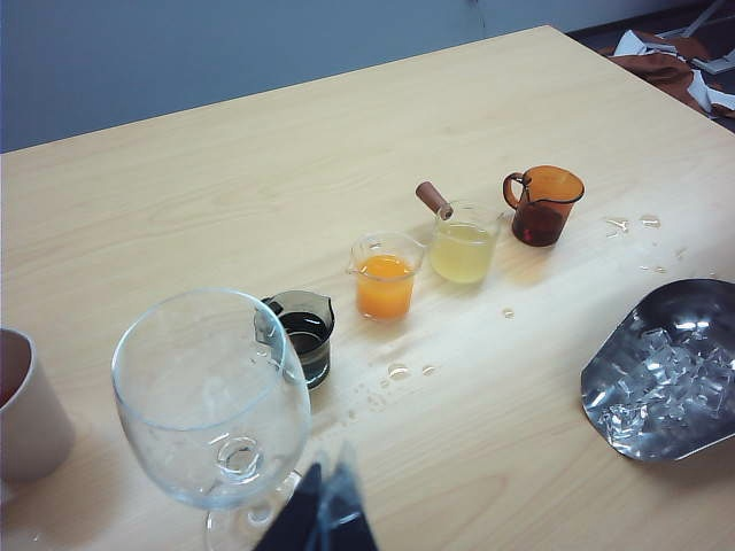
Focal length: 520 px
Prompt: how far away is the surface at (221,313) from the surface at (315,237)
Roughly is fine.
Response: Roughly 0.31 metres.

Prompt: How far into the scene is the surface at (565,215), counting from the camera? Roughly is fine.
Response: Roughly 0.51 metres.

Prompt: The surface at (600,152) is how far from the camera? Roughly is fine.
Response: Roughly 0.66 metres.

